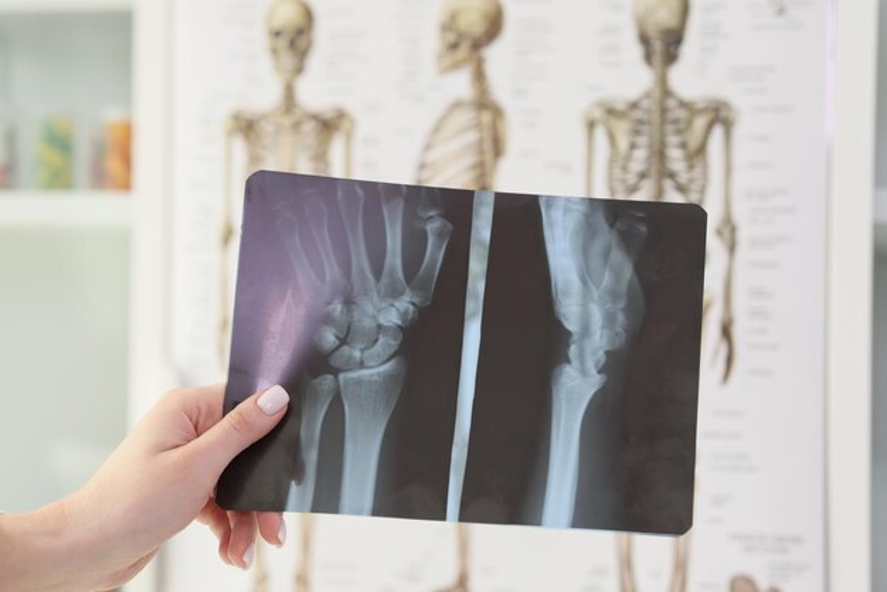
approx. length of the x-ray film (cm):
23.8
